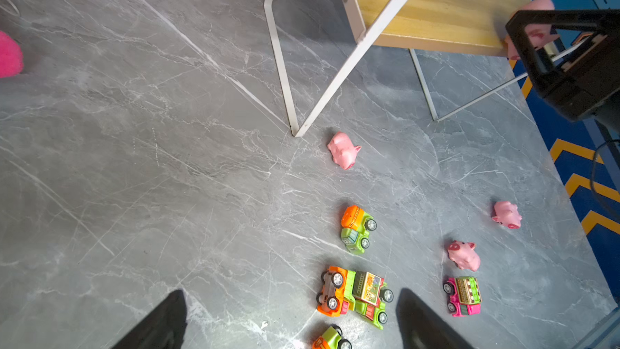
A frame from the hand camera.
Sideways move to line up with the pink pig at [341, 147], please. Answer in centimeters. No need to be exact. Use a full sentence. The sideways correction needed to align the end effector with the pink pig at [341, 147] is 6 centimeters right.
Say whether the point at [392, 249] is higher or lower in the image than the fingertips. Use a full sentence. In the image, the point at [392, 249] appears higher than the fingertips.
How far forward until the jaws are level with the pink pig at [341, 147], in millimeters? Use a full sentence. The approach-axis offset between the TCP and the pink pig at [341, 147] is 221 millimeters.
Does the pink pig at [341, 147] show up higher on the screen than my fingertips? Yes.
